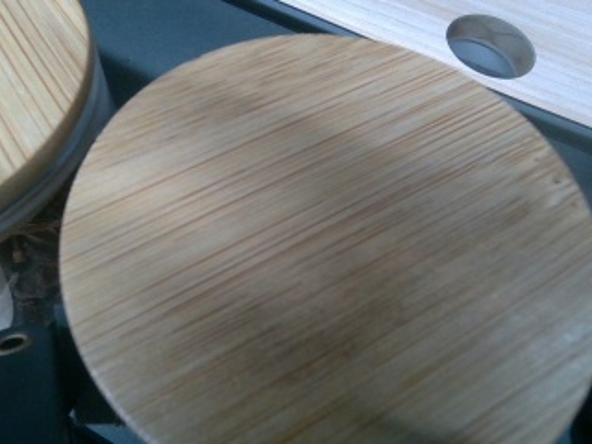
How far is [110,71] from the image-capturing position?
168 mm

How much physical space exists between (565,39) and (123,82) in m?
0.246

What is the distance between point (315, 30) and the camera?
0.193 metres

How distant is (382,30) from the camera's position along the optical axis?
0.223 metres

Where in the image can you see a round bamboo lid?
(333, 241)

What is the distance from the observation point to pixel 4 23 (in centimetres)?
5.9

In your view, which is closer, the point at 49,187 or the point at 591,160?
the point at 49,187

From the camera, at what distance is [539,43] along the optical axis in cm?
23.9

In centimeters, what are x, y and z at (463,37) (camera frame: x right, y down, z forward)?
(9.7, -10.8, 24.3)

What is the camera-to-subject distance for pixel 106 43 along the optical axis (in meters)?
0.174

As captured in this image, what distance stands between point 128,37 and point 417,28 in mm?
154

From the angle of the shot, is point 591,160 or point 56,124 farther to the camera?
point 591,160

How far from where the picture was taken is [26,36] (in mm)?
59

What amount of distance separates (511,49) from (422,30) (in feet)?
0.187

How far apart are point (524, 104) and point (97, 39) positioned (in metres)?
0.194

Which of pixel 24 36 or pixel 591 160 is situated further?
pixel 591 160

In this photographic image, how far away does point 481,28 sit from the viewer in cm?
24.5

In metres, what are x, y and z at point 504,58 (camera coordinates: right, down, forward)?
(0.121, -0.096, 0.244)
